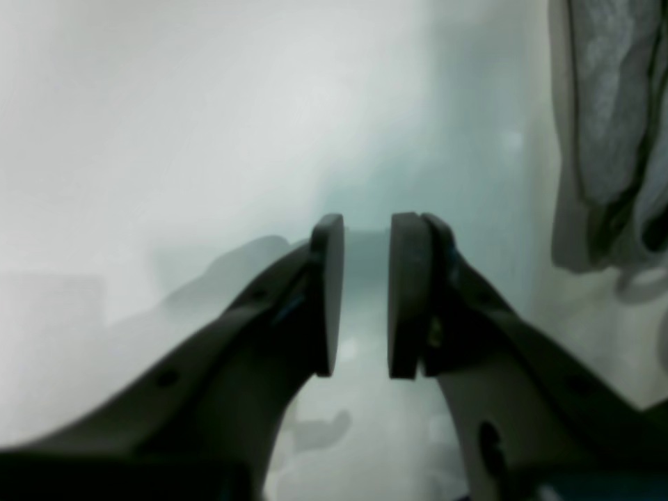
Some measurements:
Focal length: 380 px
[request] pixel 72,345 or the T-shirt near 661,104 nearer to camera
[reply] pixel 72,345
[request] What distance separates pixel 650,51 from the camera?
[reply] 7.2 inches
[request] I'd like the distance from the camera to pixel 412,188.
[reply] 7.1 inches
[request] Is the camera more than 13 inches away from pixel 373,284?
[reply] no
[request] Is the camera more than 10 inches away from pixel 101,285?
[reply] no
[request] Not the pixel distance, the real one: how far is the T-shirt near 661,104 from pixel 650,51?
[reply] 1.1 inches
